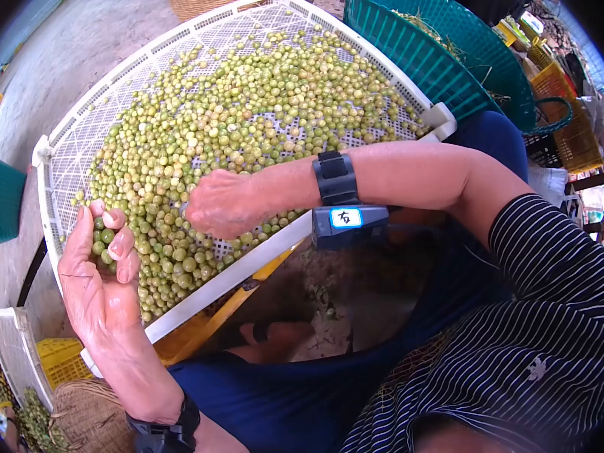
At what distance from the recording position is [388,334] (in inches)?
15.78

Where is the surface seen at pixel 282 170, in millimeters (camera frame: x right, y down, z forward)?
(-19, -56, 228)

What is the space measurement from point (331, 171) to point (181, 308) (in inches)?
10.04

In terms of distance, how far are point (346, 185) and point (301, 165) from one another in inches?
1.93

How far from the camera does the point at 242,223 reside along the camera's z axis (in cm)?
23.9

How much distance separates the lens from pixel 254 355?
36.2 centimetres

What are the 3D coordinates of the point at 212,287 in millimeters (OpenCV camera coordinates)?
(-117, 79, 280)

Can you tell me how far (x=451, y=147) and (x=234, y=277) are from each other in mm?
295

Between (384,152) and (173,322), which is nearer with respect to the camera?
(384,152)

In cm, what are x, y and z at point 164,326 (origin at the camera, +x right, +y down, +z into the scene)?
(-19.4, 13.9, 26.3)

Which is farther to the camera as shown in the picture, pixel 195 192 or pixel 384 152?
pixel 195 192

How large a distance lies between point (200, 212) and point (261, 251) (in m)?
0.093

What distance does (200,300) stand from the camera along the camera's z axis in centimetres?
27.4

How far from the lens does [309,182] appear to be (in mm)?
218

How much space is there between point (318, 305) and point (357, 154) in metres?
0.516

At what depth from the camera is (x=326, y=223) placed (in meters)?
0.192

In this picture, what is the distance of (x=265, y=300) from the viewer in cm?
63.0

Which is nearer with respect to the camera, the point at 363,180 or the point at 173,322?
the point at 363,180

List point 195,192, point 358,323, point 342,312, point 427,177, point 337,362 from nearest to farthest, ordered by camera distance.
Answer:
point 427,177 < point 195,192 < point 337,362 < point 358,323 < point 342,312

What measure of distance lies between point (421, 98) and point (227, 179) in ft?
1.277

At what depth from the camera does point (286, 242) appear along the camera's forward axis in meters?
0.293

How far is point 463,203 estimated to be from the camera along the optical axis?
0.645 feet

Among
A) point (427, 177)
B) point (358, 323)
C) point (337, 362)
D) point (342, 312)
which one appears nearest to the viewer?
point (427, 177)
